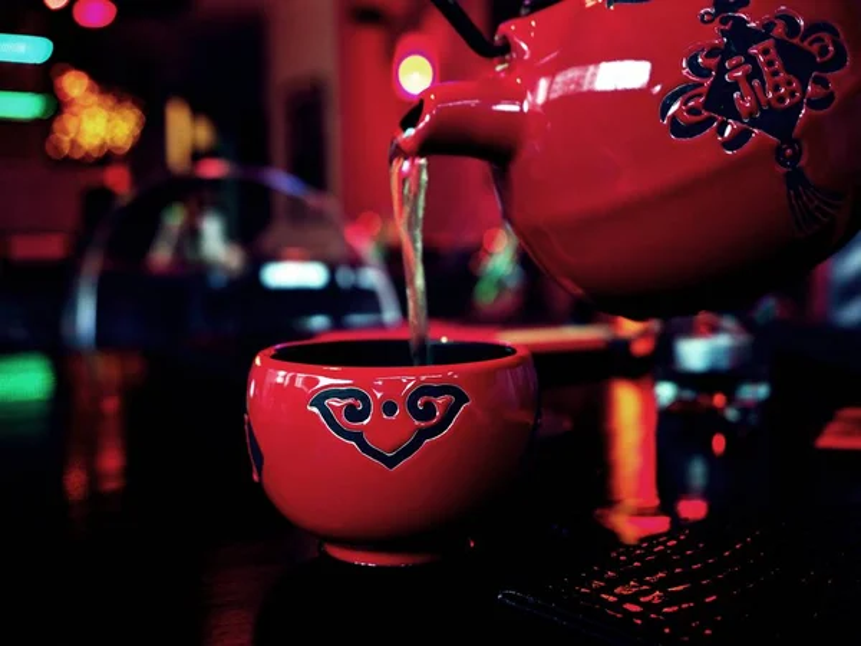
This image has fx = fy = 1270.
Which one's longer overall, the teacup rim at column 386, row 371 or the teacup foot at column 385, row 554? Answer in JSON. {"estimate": "teacup rim"}
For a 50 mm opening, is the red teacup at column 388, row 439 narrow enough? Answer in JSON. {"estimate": false}
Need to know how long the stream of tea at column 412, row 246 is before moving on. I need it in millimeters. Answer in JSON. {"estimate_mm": 58}
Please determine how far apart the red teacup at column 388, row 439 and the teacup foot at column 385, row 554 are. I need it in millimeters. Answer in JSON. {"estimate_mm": 31}
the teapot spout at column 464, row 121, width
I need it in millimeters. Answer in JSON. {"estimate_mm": 21}
